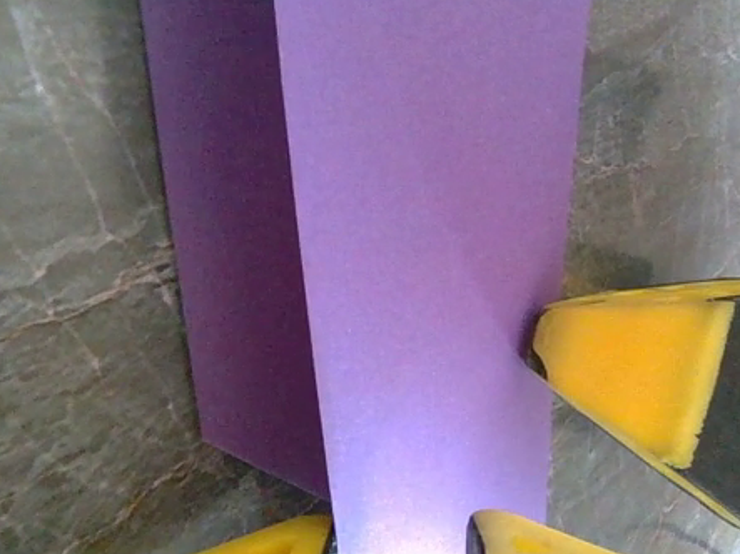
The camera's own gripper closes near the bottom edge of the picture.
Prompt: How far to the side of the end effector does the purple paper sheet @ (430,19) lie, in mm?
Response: right 3

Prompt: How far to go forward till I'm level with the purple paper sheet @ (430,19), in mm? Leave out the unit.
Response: 38

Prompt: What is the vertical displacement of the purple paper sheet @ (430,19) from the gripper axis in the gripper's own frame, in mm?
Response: up 68

